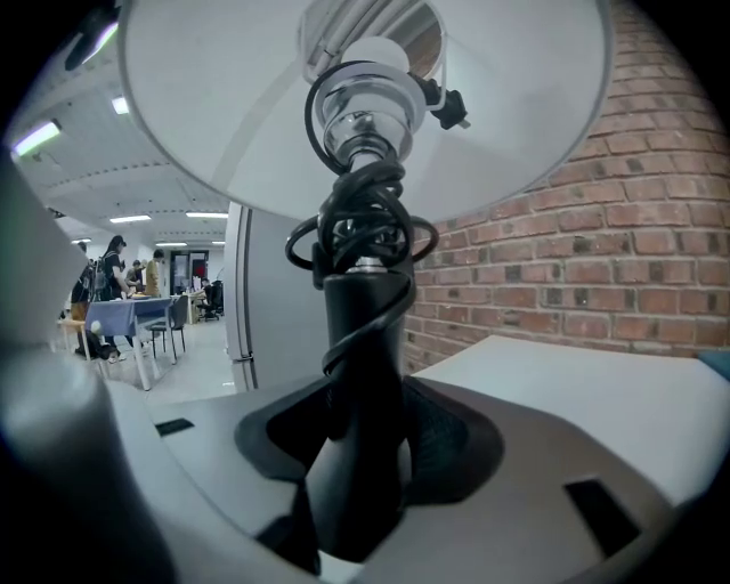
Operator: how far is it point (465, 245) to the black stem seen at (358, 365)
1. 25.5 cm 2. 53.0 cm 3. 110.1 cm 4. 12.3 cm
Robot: 2.
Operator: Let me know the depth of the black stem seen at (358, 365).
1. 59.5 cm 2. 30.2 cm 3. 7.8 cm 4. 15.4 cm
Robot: 3.
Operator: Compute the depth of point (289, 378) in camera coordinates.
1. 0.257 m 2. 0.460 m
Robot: 2.
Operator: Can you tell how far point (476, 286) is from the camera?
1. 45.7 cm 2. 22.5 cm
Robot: 1.
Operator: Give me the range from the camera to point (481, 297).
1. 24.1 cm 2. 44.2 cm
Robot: 2.
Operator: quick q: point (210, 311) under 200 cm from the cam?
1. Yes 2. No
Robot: 2.
